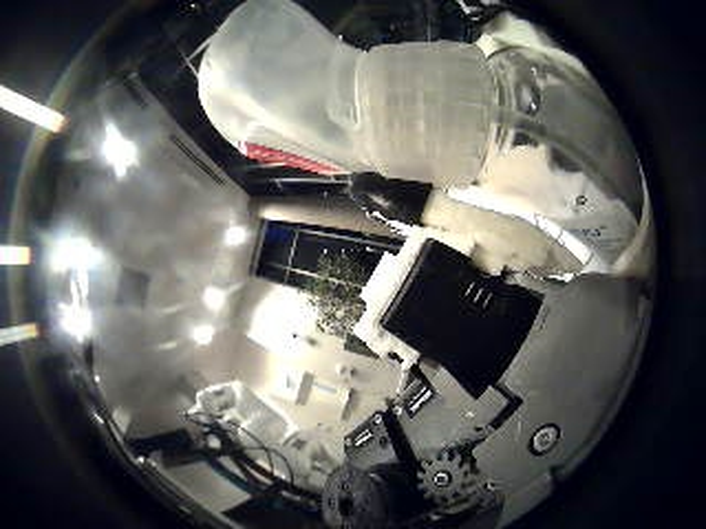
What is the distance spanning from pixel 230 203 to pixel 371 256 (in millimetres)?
3339

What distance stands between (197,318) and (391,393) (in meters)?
4.292

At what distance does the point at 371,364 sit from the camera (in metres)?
3.014

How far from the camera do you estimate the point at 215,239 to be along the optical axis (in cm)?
294.9

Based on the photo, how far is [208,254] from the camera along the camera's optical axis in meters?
2.854

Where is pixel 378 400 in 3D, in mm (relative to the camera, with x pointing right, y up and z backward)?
(618, -2938, -2853)

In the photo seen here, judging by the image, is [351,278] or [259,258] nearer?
[351,278]

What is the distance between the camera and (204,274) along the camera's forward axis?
9.194ft

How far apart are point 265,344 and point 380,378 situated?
2628mm

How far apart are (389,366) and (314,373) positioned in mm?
1580

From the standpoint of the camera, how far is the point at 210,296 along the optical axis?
299.2 cm

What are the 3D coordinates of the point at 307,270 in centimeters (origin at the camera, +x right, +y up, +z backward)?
(-97.3, -26.1, -398.6)

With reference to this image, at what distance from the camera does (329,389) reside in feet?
10.112

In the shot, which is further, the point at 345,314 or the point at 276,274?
the point at 276,274

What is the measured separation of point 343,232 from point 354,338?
2.317 m

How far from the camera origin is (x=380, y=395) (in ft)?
9.450

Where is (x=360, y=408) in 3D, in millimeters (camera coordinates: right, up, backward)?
(255, -3167, -2826)

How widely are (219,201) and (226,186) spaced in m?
0.361

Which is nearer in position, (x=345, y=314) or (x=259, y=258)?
(x=345, y=314)

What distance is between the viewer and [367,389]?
2912 mm

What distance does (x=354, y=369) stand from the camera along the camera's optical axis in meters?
3.054
